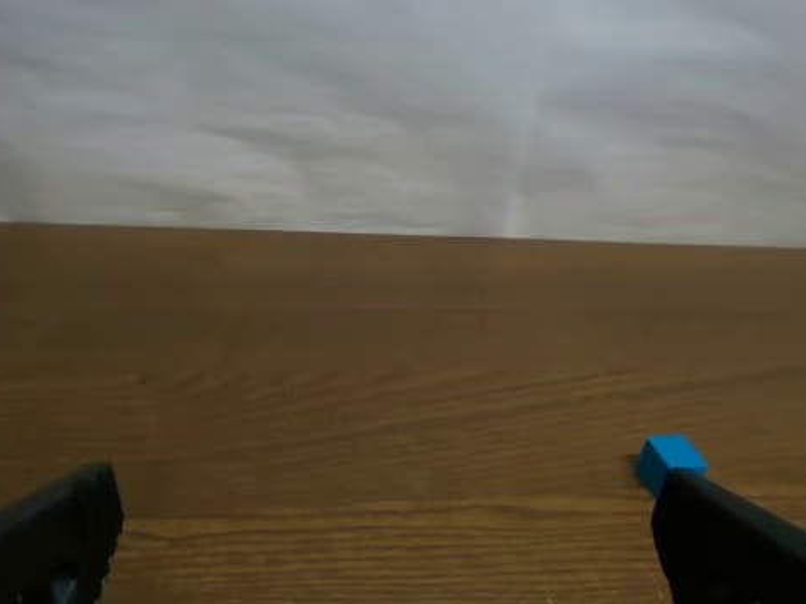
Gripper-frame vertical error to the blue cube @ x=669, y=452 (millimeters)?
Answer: Down by 160 mm.
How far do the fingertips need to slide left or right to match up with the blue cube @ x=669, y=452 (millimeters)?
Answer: Right by 163 mm.
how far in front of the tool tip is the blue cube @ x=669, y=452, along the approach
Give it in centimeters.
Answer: 20 cm.
